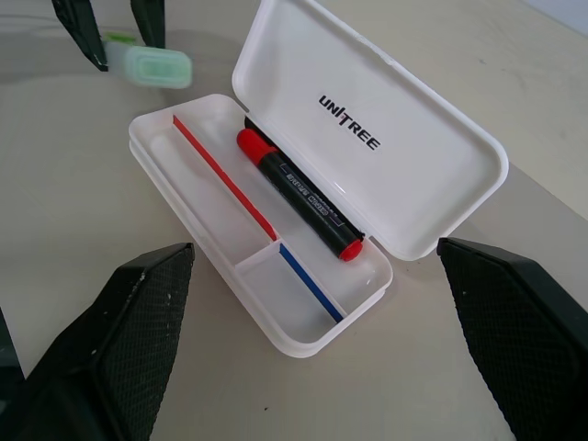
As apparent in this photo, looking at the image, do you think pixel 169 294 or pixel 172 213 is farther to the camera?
pixel 172 213

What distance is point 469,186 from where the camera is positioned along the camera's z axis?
0.220m

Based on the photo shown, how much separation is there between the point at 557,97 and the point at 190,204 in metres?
0.497

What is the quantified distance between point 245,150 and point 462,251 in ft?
0.716

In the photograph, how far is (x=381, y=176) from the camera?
0.254m

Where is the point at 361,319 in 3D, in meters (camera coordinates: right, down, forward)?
(0.045, 0.062, 0.225)

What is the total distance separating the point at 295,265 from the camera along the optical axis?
23.3 centimetres

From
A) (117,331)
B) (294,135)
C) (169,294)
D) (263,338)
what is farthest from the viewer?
(294,135)

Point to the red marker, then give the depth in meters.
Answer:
[299, 195], 0.259 meters

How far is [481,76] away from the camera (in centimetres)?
47.4

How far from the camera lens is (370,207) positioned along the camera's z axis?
263 millimetres

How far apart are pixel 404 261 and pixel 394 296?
0.031m

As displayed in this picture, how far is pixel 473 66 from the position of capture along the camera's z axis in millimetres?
488

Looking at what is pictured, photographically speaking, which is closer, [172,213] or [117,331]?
[117,331]

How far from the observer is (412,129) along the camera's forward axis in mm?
233

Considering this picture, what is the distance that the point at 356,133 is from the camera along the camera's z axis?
0.845ft

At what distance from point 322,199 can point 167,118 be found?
0.139m

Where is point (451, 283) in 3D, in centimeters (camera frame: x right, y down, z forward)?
(4.3, 1.7, 9.6)
